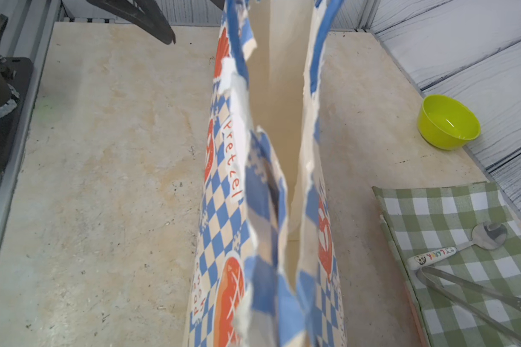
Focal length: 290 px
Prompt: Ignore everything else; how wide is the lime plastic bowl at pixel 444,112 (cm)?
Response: 10.9 cm

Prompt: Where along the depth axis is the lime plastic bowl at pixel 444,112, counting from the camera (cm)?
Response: 54.5 cm

